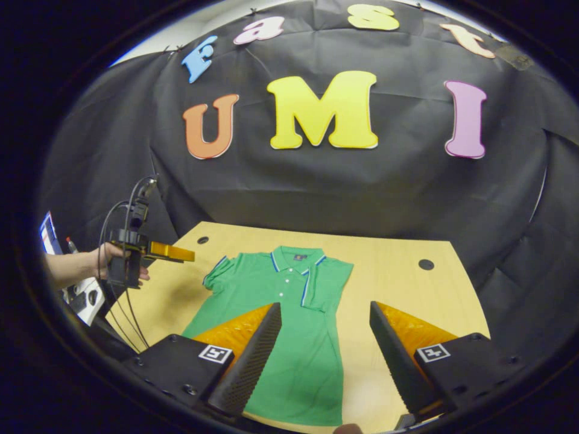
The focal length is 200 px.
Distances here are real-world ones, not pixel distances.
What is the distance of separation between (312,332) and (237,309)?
0.200 meters

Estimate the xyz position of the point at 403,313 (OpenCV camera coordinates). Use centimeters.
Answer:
(7.5, 7.6, 10.0)

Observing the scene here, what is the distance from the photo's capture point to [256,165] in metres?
0.689

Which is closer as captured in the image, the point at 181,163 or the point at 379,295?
the point at 379,295

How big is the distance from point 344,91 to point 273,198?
493 mm

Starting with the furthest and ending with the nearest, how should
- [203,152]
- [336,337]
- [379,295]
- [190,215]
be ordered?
1. [190,215]
2. [203,152]
3. [379,295]
4. [336,337]

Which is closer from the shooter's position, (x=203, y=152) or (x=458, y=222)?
(x=458, y=222)

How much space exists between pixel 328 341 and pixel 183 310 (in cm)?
40.0

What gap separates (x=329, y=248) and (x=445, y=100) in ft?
2.284

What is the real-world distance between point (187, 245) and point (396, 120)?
934mm

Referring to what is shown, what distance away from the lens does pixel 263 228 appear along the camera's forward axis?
82.6 cm

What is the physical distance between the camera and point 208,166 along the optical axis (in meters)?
0.758

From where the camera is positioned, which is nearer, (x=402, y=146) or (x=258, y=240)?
(x=402, y=146)

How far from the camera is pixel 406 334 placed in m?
0.076

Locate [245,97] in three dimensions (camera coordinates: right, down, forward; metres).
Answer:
(-0.190, -0.500, 0.586)

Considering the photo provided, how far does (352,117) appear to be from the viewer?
493 mm

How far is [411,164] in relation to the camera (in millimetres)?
487

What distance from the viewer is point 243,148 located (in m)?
0.675

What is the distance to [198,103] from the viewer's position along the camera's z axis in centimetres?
62.4

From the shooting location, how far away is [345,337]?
1.068ft

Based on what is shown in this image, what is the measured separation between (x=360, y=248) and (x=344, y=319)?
1.018 feet

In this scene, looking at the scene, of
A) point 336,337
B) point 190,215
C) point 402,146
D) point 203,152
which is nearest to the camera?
point 336,337

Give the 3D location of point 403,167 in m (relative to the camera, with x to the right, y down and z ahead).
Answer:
(0.341, -0.176, 0.502)
